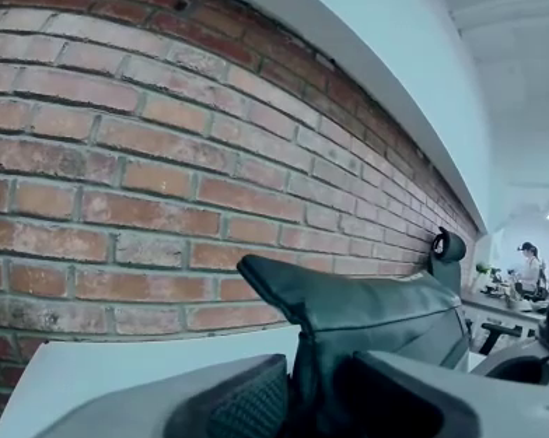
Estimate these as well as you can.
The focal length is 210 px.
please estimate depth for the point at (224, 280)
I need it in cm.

39.5 centimeters

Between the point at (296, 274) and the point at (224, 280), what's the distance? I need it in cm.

31.3 centimeters

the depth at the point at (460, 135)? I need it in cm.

77.7 centimeters

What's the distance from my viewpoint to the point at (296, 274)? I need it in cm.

11.3 centimeters

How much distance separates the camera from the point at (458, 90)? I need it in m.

0.786 meters

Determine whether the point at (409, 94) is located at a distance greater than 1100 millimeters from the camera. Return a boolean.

false

